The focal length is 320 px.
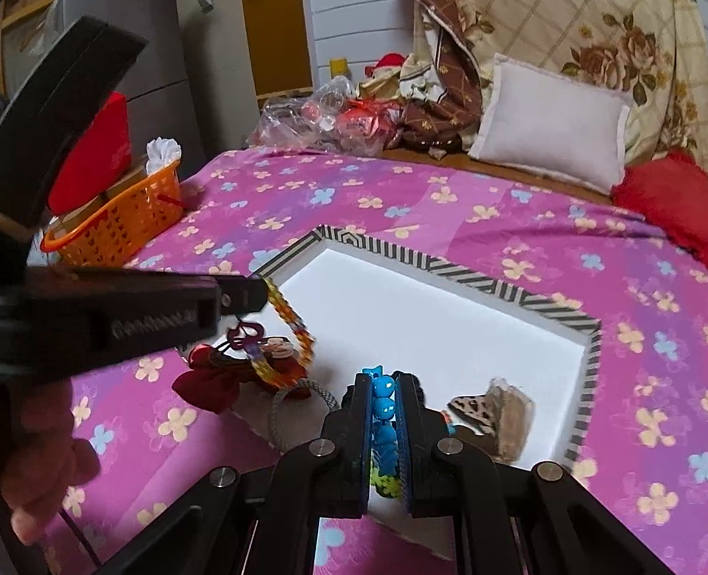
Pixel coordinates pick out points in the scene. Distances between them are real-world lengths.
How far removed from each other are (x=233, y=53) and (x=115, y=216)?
1249 mm

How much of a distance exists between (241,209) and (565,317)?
53.4cm

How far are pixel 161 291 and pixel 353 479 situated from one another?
0.070m

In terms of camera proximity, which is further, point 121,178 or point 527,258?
point 121,178

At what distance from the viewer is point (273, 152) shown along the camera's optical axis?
78.6 cm

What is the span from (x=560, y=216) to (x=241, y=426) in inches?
20.01

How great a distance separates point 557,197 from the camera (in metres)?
0.469

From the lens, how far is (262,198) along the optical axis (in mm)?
577

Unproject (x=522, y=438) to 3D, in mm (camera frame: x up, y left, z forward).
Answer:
(-97, -107, 170)

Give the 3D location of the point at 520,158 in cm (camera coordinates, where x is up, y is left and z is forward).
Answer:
(32.3, -39.9, 66.7)

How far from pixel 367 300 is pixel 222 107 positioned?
161.5cm

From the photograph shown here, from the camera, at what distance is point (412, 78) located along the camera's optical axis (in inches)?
31.31

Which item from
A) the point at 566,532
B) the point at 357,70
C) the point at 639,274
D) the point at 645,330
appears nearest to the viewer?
the point at 566,532

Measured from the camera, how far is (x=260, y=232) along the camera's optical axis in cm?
48.2

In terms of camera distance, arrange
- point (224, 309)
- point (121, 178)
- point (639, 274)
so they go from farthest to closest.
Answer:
1. point (121, 178)
2. point (639, 274)
3. point (224, 309)

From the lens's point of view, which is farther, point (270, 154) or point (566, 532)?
point (270, 154)

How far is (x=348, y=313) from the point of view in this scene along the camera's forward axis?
32.0 cm

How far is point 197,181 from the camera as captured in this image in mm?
672

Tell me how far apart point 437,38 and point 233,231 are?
737 millimetres

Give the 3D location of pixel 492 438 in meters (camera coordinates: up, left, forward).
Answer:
(-0.097, -0.089, 0.178)

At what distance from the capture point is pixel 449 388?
9.50 inches

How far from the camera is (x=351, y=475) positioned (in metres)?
0.065

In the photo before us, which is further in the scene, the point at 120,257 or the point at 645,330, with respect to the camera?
the point at 120,257
